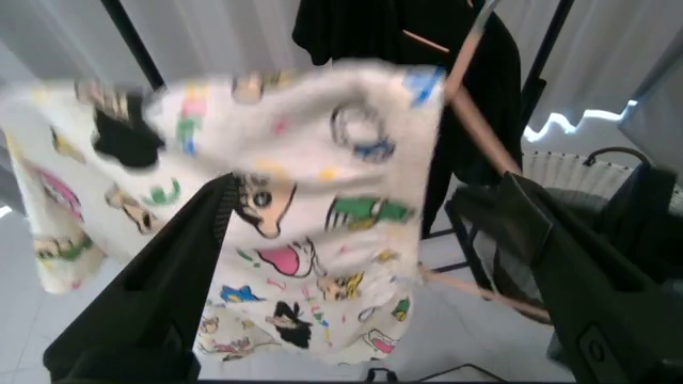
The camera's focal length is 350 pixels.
- how about point [221, 17], is it farther than 1.5 metres from the camera
A: No
B: Yes
- A
- Report the depth value at point [44, 32].
A: 1.789 metres
B: 0.963 metres
- B
- Say how far point [86, 78] is from point [44, 32].
A: 0.073 metres
B: 0.156 metres
- B
